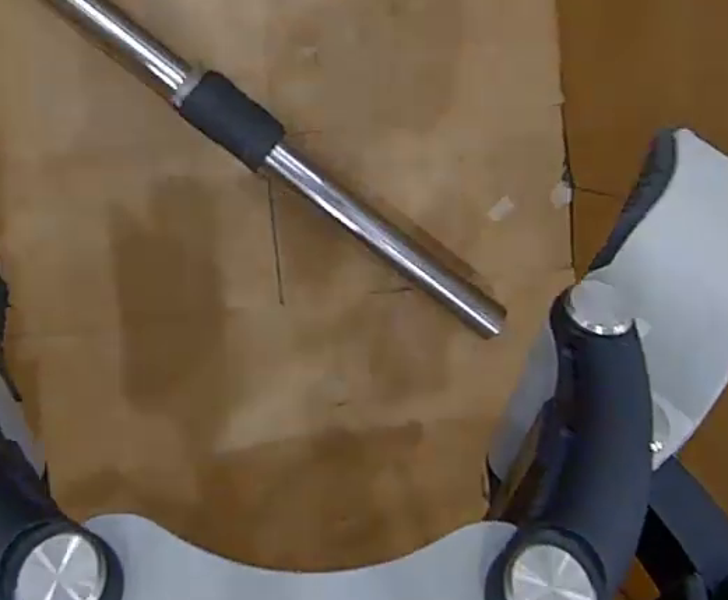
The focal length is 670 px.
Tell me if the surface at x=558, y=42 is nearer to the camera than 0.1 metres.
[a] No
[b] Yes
[a]
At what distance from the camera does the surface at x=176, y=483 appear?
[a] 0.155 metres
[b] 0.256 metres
[b]
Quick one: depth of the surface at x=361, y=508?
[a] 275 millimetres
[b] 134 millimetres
[a]
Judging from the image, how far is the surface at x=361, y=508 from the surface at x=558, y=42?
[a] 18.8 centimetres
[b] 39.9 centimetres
[a]
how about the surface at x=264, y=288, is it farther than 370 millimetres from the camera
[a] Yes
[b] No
[b]
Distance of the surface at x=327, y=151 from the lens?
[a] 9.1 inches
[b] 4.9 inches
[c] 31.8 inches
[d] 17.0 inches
[a]
